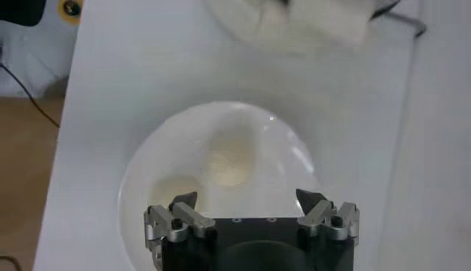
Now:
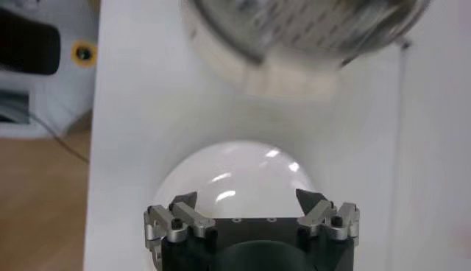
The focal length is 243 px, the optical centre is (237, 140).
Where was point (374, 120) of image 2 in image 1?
[380, 104]
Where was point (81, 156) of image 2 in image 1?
[57, 125]
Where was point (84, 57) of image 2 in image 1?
[71, 13]
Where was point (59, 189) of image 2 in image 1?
[28, 158]
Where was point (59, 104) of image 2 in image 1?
[38, 61]
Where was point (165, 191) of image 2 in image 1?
[150, 148]
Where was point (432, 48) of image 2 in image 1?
[445, 38]
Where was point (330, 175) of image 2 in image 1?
[330, 156]
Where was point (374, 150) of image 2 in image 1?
[378, 136]
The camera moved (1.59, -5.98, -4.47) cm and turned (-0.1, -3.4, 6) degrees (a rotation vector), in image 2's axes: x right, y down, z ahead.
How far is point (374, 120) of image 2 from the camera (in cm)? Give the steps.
Same point in image 1: (380, 104)
Lens distortion: small
Corrected for the turn = (380, 104) rotated by (0.1, 3.4, -6) degrees = (395, 86)
Parallax in y = 86 - 120 = -34 px
Pixels from centre = 86 - 140 = -54 px
Depth = (focal length · move down - pixels from centre · move ahead) / parallax = (243 · (-5.98) - (-54) · (-4.47)) / (-34) = (-1453.14 - 241.38) / (-34) = -1694.52 / (-34) = 49.8 cm
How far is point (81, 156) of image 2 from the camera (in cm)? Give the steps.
Same point in image 1: (57, 125)
Lens distortion: small
Corrected for the turn = (57, 125) rotated by (0.1, 3.4, -6) degrees = (78, 143)
Parallax in y = 143 - 156 = -13 px
Pixels from centre = 143 - 140 = 3 px
Depth = (focal length · move down - pixels from centre · move ahead) / parallax = (243 · (-5.98) - 3 · (-4.47)) / (-13) = (-1453.14 - (-13.41)) / (-13) = -1439.73 / (-13) = 110.7 cm
